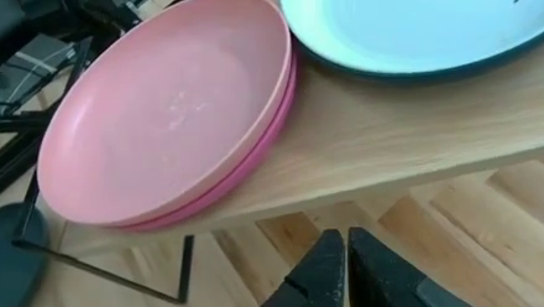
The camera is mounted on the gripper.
Give me the range from the camera to point (512, 58).
=> 19.1 cm
Where along the depth axis is point (64, 118), counting from the camera?
=> 32.0 cm
What's the additional depth of point (194, 34) compared with point (174, 178)?
=> 4.9 cm
Let me know the depth of point (197, 286).
=> 41.0 cm
